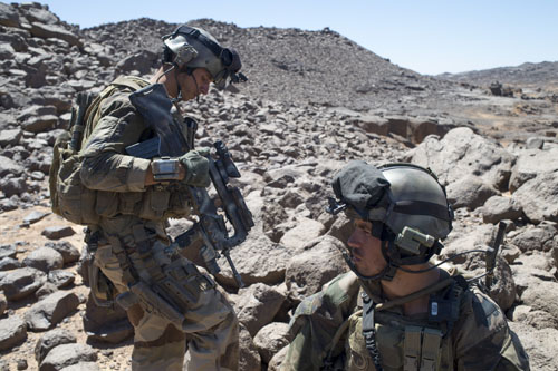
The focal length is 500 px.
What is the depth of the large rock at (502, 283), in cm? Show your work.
Edge pixels: (499, 255), (504, 311)
True span ≈ 38.9 cm
Span in the image = √((504 − 499)² + (311 − 255)²) = 56 px
Depth = focal length × true span ÷ span in the image = 500 × 38.9 ÷ 56 = 347.3 cm
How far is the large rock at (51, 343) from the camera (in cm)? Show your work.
Edge pixels: (35, 358), (74, 335)
True span ≈ 34.6 cm
Span in the image = √((74 − 35)² + (358 − 335)²) = 45 px
Depth = focal length × true span ÷ span in the image = 500 × 34.6 ÷ 45 = 384.4 cm
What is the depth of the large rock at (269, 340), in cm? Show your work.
Edge pixels: (258, 351), (288, 324)
True span ≈ 28.0 cm
Span in the image = √((288 − 258)² + (351 − 324)²) = 40 px
Depth = focal length × true span ÷ span in the image = 500 × 28.0 ÷ 40 = 350.0 cm
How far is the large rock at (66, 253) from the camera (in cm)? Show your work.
Edge pixels: (52, 241), (74, 263)
True span ≈ 33.9 cm
Span in the image = √((74 − 52)² + (263 − 241)²) = 31 px
Depth = focal length × true span ÷ span in the image = 500 × 33.9 ÷ 31 = 546.8 cm
